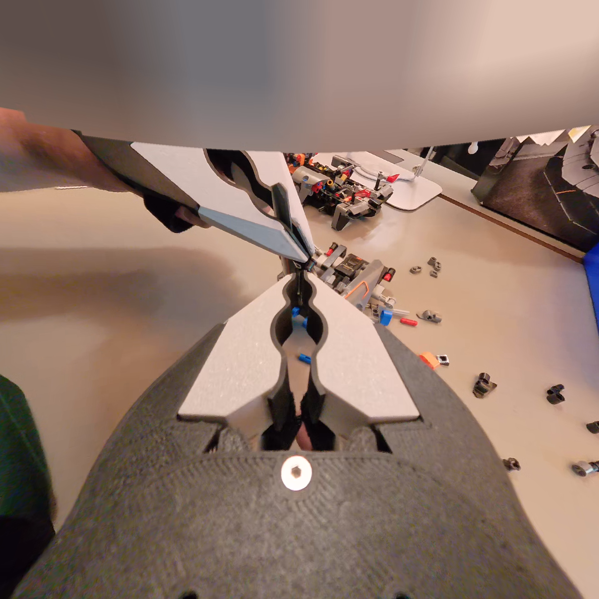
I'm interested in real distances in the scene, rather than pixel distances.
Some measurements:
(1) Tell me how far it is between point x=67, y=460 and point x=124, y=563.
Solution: It comes to 145 millimetres.
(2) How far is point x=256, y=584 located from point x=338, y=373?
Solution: Just about 47 millimetres.
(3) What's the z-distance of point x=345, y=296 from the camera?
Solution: Its depth is about 195 millimetres.
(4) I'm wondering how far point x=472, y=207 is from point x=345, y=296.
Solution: Straight line: 405 millimetres.
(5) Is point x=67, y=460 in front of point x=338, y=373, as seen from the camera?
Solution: no
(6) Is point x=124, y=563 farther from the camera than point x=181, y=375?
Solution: no
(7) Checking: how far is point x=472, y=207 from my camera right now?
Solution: Somewhere near 447 millimetres.
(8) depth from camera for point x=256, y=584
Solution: Maybe 37 millimetres.
